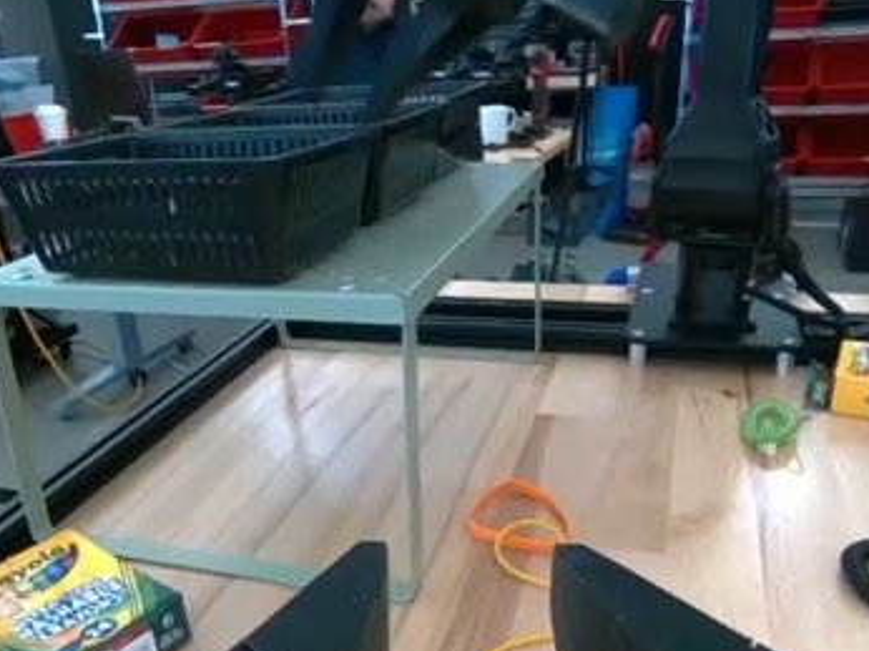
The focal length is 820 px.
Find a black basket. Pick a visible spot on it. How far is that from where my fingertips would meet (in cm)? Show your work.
Where the fingertips would meet: pixel (476, 587), depth ≈ 11.0 cm
Black basket: pixel (179, 202), depth ≈ 33.7 cm
Ahead = object depth - fingertip depth = 33.7 - 11.0 = 22.7 cm
Right of the fingertips ≈ -10.2 cm
Down from the fingertips ≈ -12.0 cm
Distance = sqrt(ahead^2 + right^2 + down^2) = sqrt(22.7^2 + (-10.2)^2 + (-12.0)^2) = 27.6 cm
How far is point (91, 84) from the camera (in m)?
2.679
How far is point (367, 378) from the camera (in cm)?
64.5
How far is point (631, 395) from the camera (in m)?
0.584
